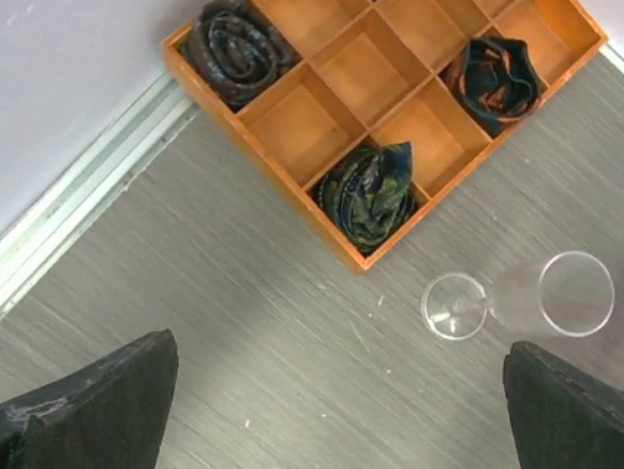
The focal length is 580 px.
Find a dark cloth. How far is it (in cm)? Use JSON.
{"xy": [238, 52], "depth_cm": 48.6}
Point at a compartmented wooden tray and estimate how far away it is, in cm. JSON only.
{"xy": [365, 84], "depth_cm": 56.2}
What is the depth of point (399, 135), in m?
0.563
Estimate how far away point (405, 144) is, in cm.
47.0
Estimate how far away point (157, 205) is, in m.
0.518
